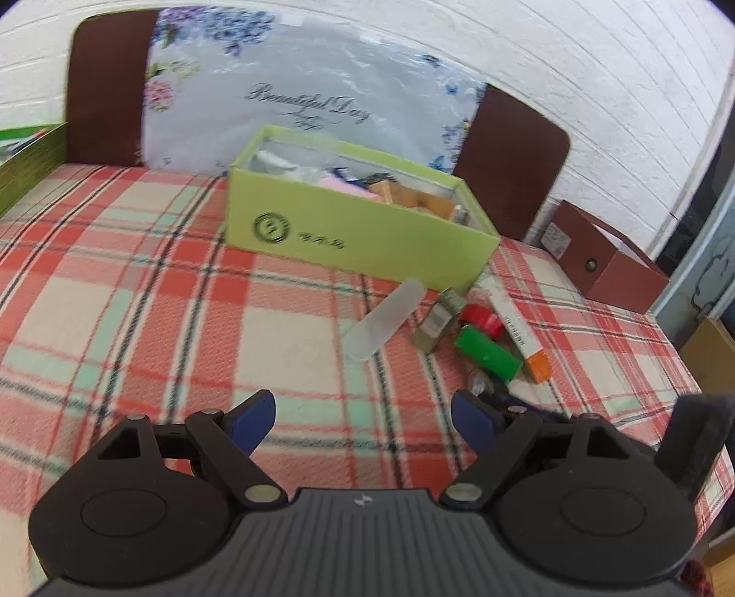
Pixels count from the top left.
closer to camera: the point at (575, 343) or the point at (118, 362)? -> the point at (118, 362)
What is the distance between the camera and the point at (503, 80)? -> 41.6 cm
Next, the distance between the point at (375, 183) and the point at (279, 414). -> 27.2 cm
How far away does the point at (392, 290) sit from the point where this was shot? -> 35.7 cm
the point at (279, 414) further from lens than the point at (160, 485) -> yes
